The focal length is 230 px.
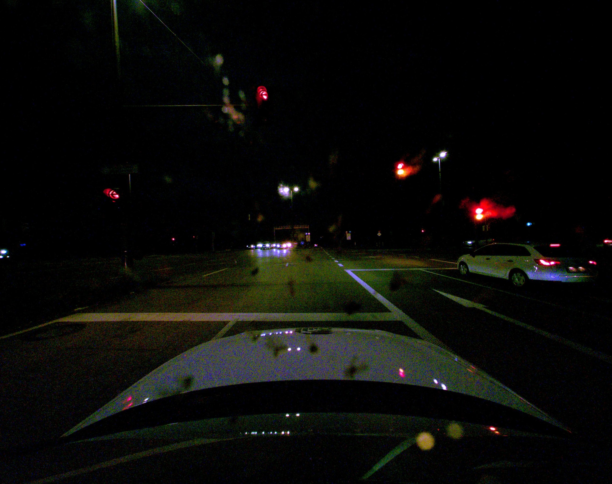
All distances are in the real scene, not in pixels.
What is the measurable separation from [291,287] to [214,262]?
43.6 feet

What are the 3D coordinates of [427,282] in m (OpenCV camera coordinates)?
(4.18, 1.47, 8.15)

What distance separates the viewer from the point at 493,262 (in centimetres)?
794

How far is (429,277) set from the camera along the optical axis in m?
9.09

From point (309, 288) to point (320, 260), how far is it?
1190 cm

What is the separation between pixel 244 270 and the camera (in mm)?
12525

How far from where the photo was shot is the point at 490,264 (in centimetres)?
806

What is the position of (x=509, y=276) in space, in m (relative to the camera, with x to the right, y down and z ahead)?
(6.40, 1.14, 7.34)

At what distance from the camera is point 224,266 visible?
15.1 metres

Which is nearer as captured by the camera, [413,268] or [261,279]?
[261,279]

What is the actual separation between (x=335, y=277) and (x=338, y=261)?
7952 mm

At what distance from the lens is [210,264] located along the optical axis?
17.4 meters

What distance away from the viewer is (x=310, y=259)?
19.5 m

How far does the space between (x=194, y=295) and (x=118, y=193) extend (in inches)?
170

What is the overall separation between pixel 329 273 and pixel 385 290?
4.08 meters

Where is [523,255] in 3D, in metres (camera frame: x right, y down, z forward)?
(6.45, 0.46, 6.93)

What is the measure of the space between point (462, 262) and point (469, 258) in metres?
0.60

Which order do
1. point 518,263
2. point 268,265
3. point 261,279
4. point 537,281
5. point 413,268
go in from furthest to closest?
point 268,265 > point 413,268 > point 261,279 > point 518,263 > point 537,281

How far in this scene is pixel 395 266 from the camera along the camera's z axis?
42.8 ft

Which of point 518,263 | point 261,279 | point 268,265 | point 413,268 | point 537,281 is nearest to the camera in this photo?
point 537,281

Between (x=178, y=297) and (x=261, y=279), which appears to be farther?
(x=261, y=279)

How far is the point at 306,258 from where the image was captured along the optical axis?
2087 cm
